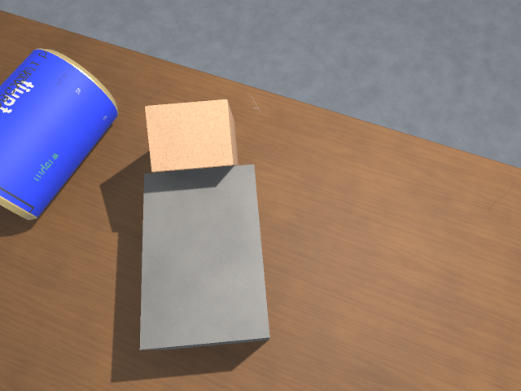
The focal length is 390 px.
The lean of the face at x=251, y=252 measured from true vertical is 90 deg.
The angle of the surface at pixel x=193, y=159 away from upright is 64 deg.
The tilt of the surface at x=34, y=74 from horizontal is 0 deg.
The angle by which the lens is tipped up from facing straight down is 22 deg.
